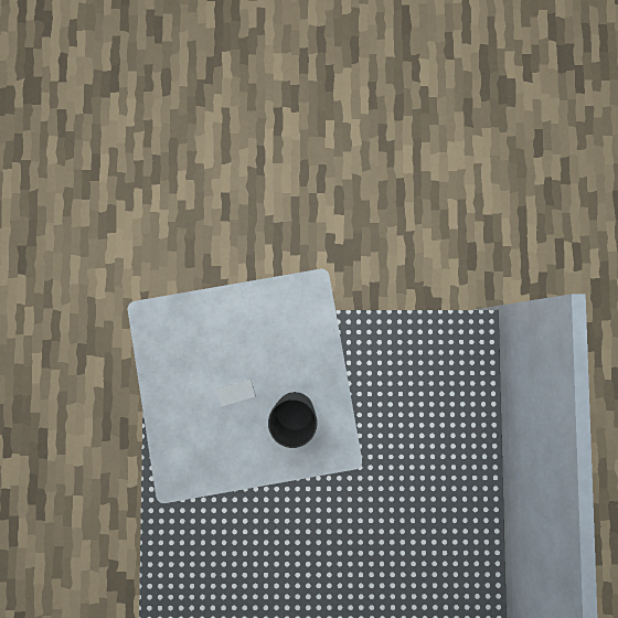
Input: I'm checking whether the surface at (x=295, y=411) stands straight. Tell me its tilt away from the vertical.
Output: 90 deg.
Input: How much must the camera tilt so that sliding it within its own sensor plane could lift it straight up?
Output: 87 deg.
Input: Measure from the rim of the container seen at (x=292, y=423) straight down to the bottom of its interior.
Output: 4.4 inches.
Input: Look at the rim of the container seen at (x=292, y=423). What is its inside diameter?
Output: 2.9 inches.
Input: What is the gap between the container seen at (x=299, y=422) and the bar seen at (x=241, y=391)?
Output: 1.6 inches.
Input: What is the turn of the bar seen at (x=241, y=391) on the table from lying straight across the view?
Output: 16 deg.
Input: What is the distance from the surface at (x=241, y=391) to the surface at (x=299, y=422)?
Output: 4.8 inches.
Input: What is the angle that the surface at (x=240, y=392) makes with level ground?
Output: 0 deg.
